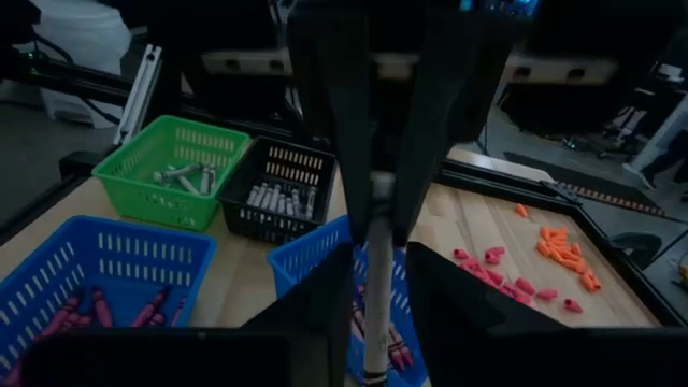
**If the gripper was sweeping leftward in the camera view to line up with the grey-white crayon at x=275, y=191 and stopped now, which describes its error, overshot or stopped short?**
stopped short

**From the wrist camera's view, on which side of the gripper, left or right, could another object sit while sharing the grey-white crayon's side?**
left

